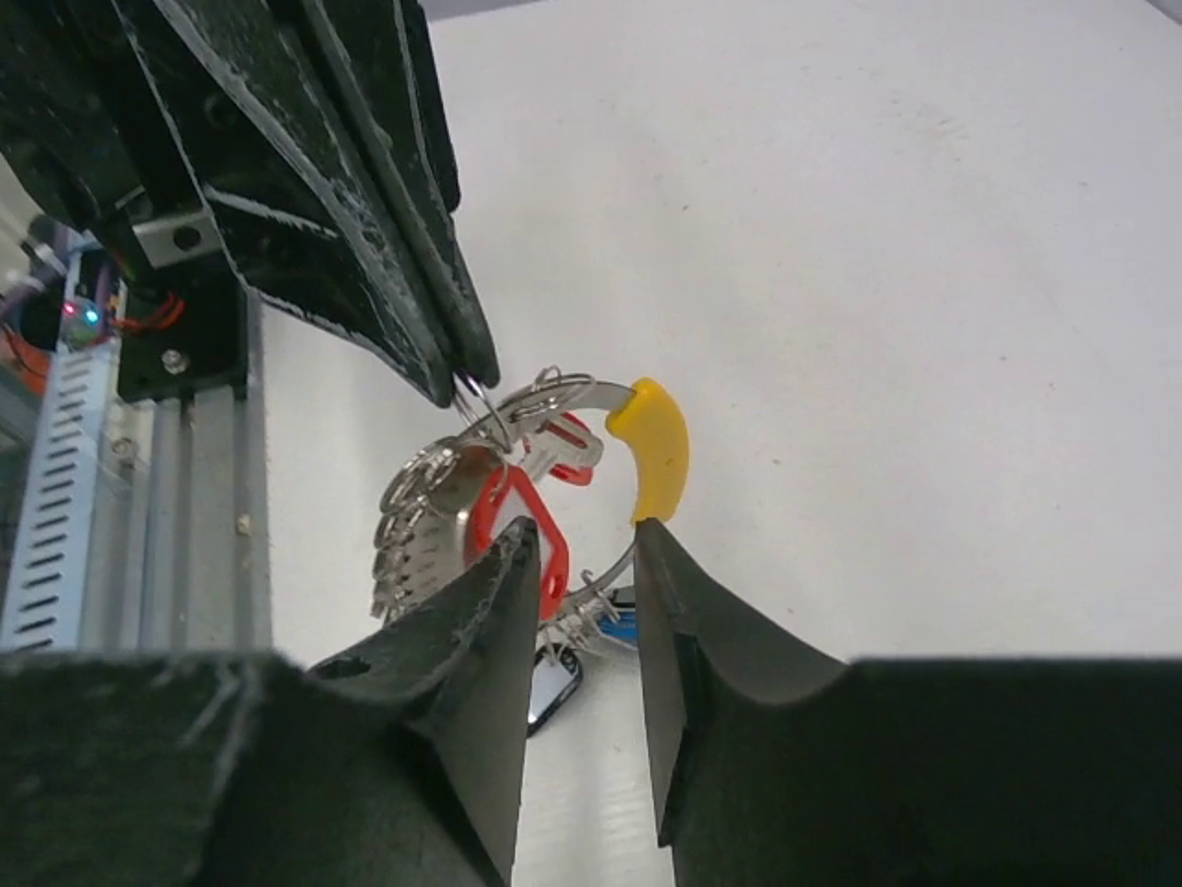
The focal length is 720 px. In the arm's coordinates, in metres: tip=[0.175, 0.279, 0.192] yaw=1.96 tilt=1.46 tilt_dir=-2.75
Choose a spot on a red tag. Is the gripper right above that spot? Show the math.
Red tag: pixel (506, 498)
Spot straight below the gripper: (612, 724)
Gap right in the image ≈ -0.018 m
Gap up in the image ≈ 0.011 m
Image right, in the arm's axes = (cos(yaw), sin(yaw)) = (cos(1.96), sin(1.96)) = (-0.379, 0.925)
Image up, in the arm's axes = (-sin(yaw), cos(yaw)) = (-0.925, -0.379)
Move = gap right * image right + gap up * image up = -0.018 * (-0.379, 0.925) + 0.011 * (-0.925, -0.379) = (-0.003, -0.021) m
New position = tip + move = (0.175, 0.279) + (-0.003, -0.021) = (0.172, 0.258) m
Distance to move = sqrt((-0.003)^2 + (-0.021)^2) = 0.021 m
Lined up (within 0.02 m)? 0.021 >= 0.02, so no
